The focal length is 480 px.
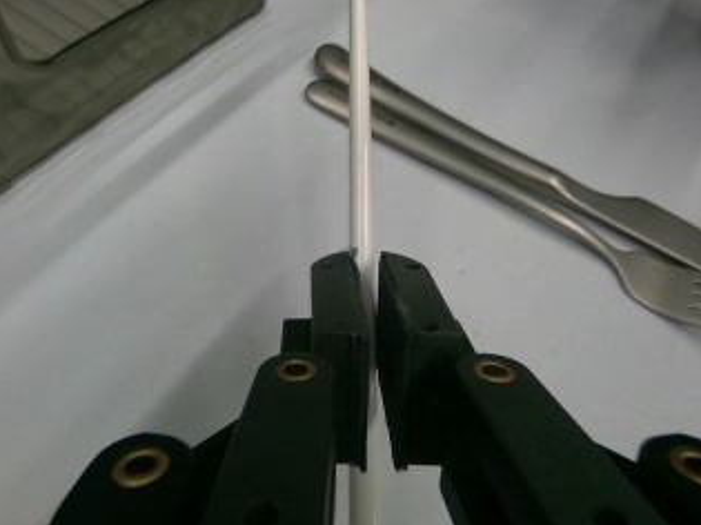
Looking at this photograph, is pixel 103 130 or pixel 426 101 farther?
pixel 426 101

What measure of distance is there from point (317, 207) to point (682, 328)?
0.13m

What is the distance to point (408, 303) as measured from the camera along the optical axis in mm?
86

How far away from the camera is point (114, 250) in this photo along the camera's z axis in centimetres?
14.5

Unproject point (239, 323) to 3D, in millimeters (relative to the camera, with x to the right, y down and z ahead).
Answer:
(-33, 18, 142)

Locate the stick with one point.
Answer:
(359, 130)

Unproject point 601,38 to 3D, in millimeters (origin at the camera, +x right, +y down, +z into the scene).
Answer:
(124, -110, 244)

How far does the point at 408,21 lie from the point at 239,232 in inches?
5.45

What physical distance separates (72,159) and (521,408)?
159 millimetres

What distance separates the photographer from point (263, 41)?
20.2 cm

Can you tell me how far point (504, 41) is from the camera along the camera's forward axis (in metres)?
0.23

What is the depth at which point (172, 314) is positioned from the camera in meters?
0.14

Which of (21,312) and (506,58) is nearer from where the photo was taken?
(21,312)

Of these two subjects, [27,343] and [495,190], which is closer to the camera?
[27,343]

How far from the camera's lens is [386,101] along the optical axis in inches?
7.54

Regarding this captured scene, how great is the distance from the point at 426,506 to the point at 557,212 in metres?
0.11

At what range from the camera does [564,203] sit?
0.603ft

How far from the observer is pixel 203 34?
18.7 cm
